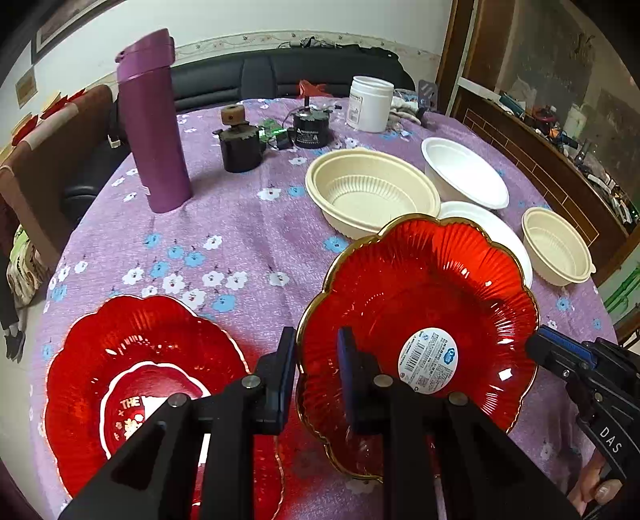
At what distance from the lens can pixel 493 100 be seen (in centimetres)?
79.6

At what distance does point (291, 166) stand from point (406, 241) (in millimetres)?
248

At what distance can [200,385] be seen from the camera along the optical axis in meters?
0.153

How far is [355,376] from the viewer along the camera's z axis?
0.079 meters

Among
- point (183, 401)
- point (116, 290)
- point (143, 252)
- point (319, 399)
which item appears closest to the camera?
point (183, 401)

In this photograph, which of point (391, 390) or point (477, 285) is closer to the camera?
point (391, 390)

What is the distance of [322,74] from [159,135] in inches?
51.08

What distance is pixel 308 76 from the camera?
105.2 cm

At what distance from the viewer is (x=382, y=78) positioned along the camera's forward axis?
44.05 inches

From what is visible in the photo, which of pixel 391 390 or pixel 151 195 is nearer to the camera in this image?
pixel 391 390

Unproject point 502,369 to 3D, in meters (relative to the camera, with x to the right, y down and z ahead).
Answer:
(0.124, 0.068, 0.122)

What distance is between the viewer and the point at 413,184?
10.49 inches

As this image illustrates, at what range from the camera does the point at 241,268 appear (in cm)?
22.3

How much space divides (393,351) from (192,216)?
0.254 metres

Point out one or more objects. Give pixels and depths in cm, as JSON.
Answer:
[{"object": "white jar", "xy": [369, 104], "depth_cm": 37.8}, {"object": "purple flask", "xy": [155, 120], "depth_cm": 17.9}, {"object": "white sticker", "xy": [428, 361], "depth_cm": 14.5}, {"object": "purple flowered tablecloth", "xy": [240, 240], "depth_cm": 24.1}]

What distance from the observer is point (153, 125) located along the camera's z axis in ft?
0.593

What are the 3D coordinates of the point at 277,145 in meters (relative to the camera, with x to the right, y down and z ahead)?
(-0.069, -0.202, 0.362)

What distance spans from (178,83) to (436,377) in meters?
1.584
